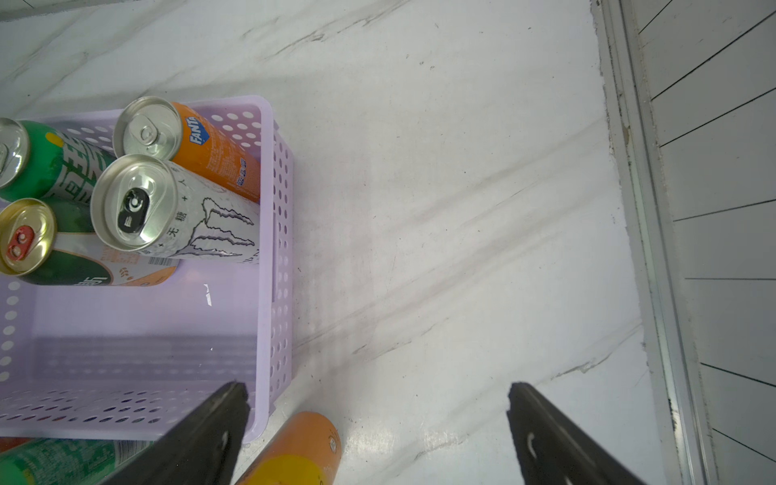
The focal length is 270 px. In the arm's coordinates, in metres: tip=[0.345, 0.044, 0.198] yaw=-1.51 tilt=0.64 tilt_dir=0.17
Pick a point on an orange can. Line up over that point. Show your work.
Orange can: at (300, 458)
Going straight down, the gripper lands at: (394, 329)
Gap right in the picture ~ -0.068 m
Gap up in the picture ~ -0.079 m
Picture right, in the arm's axes = (cos(yaw), sin(yaw)) = (cos(-1.51), sin(-1.51)) = (0.061, -0.998)
Picture up, in the arm's axes = (-sin(yaw), cos(yaw)) = (0.998, 0.061)
Move = gap right * picture right + gap up * picture up = -0.068 * (0.061, -0.998) + (-0.079) * (0.998, 0.061) = (-0.083, 0.063) m
Goal = tip + move = (0.345, 0.044) + (-0.083, 0.063) = (0.262, 0.107) m
Length of the move = sqrt((-0.083)**2 + 0.063**2) = 0.104 m
Lined up to begin with (within 0.02 m)? 0.104 >= 0.02, so no
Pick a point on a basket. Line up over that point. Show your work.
Basket: at (114, 359)
Going straight down, the gripper lands at: (394, 329)
Gap right in the picture ~ -0.311 m
Gap up in the picture ~ -0.034 m
Picture right, in the arm's axes = (cos(yaw), sin(yaw)) = (cos(-1.51), sin(-1.51)) = (0.061, -0.998)
Picture up, in the arm's axes = (-sin(yaw), cos(yaw)) = (0.998, 0.061)
Move = gap right * picture right + gap up * picture up = -0.311 * (0.061, -0.998) + (-0.034) * (0.998, 0.061) = (-0.053, 0.308) m
Goal = tip + move = (0.345, 0.044) + (-0.053, 0.308) = (0.292, 0.352) m
Length of the move = sqrt((-0.053)**2 + 0.308**2) = 0.313 m
Lined up to begin with (within 0.02 m)? 0.313 >= 0.02, so no
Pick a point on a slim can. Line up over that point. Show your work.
Slim can: at (163, 213)
Going straight down, the gripper lands at: (394, 329)
Gap right in the picture ~ -0.129 m
Gap up in the picture ~ 0.076 m
Picture right, in the arm's axes = (cos(yaw), sin(yaw)) = (cos(-1.51), sin(-1.51)) = (0.061, -0.998)
Picture up, in the arm's axes = (-sin(yaw), cos(yaw)) = (0.998, 0.061)
Move = gap right * picture right + gap up * picture up = -0.129 * (0.061, -0.998) + 0.076 * (0.998, 0.061) = (0.068, 0.133) m
Goal = tip + move = (0.345, 0.044) + (0.068, 0.133) = (0.413, 0.177) m
Length of the move = sqrt(0.068**2 + 0.133**2) = 0.149 m
Lined up to begin with (within 0.02 m)? 0.149 >= 0.02, so no
